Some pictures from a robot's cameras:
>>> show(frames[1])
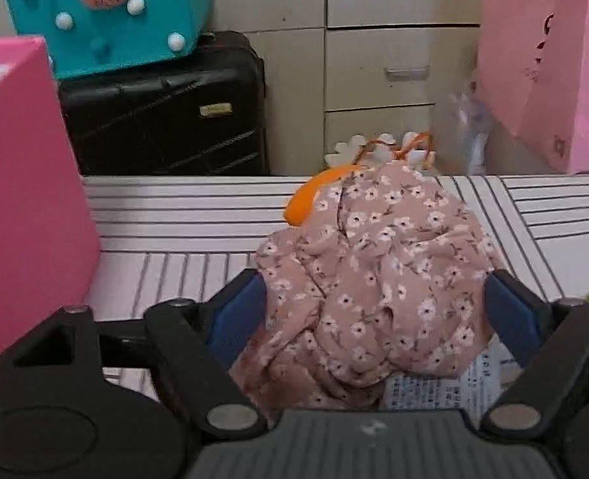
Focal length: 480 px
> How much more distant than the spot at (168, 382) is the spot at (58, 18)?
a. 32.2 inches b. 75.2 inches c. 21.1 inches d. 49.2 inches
c.
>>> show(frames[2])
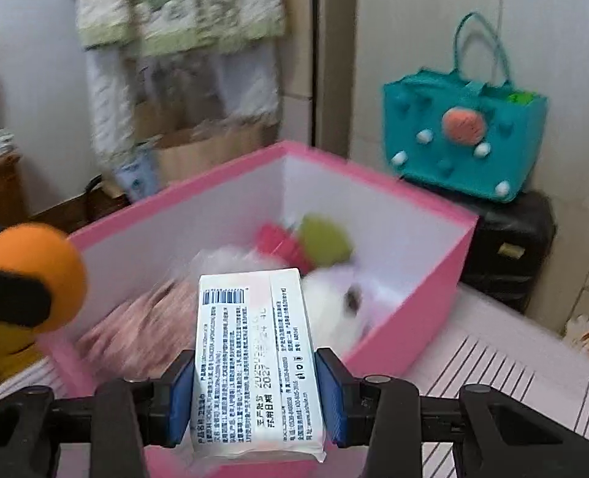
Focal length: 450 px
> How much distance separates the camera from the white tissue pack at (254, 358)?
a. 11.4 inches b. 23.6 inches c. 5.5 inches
c.
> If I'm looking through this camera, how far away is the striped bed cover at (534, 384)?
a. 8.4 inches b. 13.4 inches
b.
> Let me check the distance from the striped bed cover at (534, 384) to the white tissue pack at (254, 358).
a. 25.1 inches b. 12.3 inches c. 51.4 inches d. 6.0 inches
b.
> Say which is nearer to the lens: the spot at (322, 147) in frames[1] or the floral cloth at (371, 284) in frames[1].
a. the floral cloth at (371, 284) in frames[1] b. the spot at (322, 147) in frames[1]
a.
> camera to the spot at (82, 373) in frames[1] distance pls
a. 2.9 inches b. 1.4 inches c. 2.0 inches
a.
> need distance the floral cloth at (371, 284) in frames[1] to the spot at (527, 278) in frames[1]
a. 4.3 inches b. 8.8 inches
a.
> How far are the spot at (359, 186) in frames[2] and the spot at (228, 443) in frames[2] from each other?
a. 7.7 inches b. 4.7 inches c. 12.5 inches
c.
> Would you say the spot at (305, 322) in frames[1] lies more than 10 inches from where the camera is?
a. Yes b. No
b.
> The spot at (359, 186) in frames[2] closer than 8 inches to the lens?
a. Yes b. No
b.
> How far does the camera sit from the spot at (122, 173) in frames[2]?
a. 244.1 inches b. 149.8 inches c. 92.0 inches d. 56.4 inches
d.
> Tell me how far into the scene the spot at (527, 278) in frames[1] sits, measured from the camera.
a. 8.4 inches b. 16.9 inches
a.
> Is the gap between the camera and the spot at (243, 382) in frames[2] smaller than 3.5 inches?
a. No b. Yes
a.
